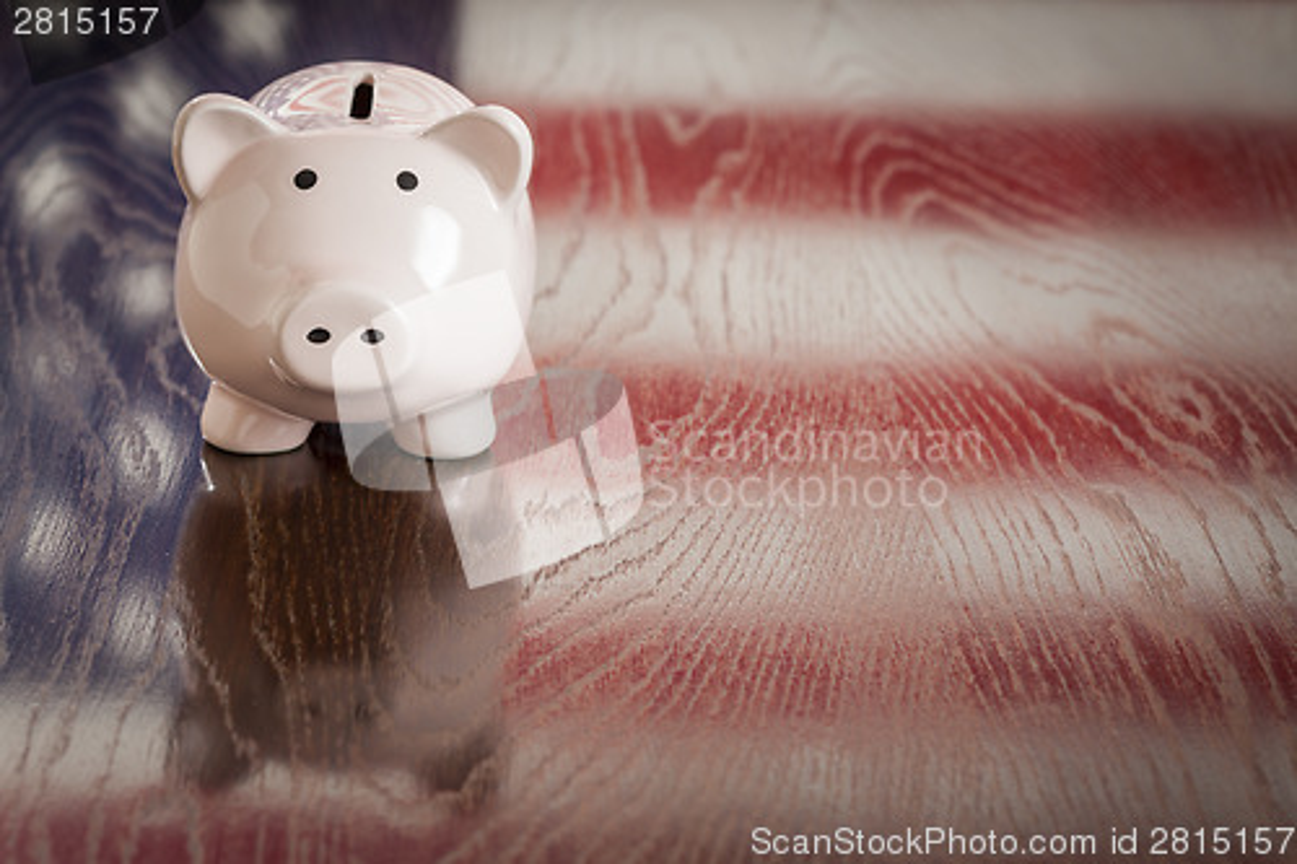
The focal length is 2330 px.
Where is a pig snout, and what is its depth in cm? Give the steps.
Location: (346, 341)
Edge pixels: (281, 336), (413, 343)
Span in pixels = √((413 - 281)² + (343 - 336)²) = 132 px
Physical span ≈ 3.6 cm
Distance = focal length · physical span / span in pixels = 2330 · 3.6 / 132 = 63.5 cm
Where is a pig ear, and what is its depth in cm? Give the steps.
Location: (214, 138)
Edge pixels: (177, 175), (250, 105)
Span in pixels = √((250 - 177)² + (175 - 105)²) = 101 px
Physical span ≈ 2.8 cm
Distance = focal length · physical span / span in pixels = 2330 · 2.8 / 101 = 64.6 cm
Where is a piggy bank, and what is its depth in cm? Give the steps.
Location: (354, 255)
Edge pixels: (348, 63), (359, 421)
Span in pixels = √((359 - 348)² + (421 - 63)²) = 358 px
Physical span ≈ 9.9 cm
Distance = focal length · physical span / span in pixels = 2330 · 9.9 / 358 = 64.4 cm
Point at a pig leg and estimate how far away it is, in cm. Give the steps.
Location: (250, 424)
Edge pixels: (203, 411), (304, 439)
Span in pixels = √((304 - 203)² + (439 - 411)²) = 105 px
Physical span ≈ 3.1 cm
Distance = focal length · physical span / span in pixels = 2330 · 3.1 / 105 = 68.8 cm
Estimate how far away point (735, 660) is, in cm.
62.5
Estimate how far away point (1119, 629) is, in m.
0.639
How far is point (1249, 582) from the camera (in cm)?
65.9
